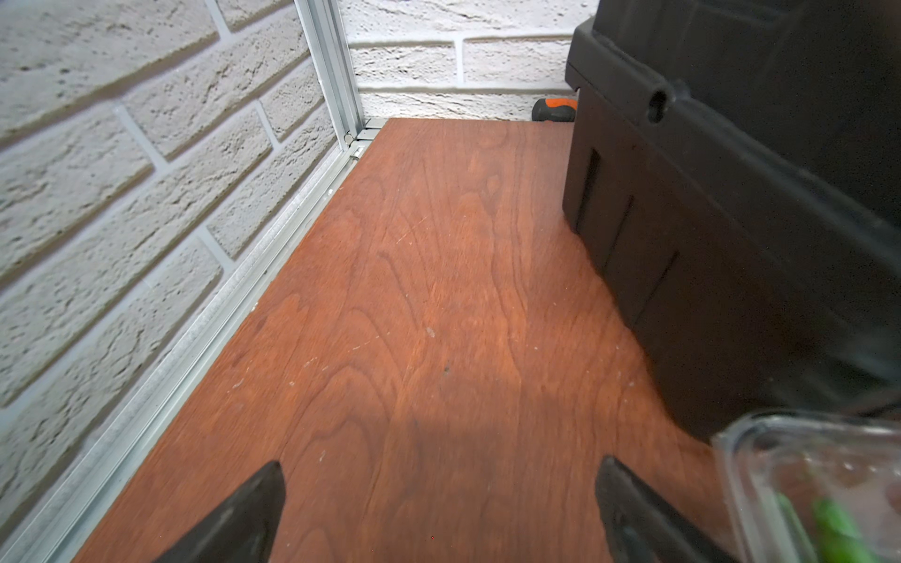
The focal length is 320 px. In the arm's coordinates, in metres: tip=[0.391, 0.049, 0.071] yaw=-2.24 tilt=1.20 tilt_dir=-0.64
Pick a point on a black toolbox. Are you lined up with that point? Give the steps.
Black toolbox: pixel (730, 195)
Going straight down, the gripper lands at: (457, 507)
Offset right in the image ≈ 0.092 m
Offset up in the image ≈ 0.058 m
Image right, in the arm's axes = (cos(yaw), sin(yaw)) = (cos(-2.24), sin(-2.24)) = (-0.620, -0.784)
Image up, in the arm's axes = (-sin(yaw), cos(yaw)) = (0.784, -0.620)
Move = offset right * image right + offset up * image up = 0.092 * (-0.620, -0.784) + 0.058 * (0.784, -0.620) = (-0.012, -0.108) m
New position = tip + move = (0.391, 0.049) + (-0.012, -0.108) = (0.379, -0.059) m
Distance to move = sqrt((-0.012)^2 + (-0.108)^2) = 0.109 m
Lined up (within 0.02 m)? 0.109 >= 0.02, so no
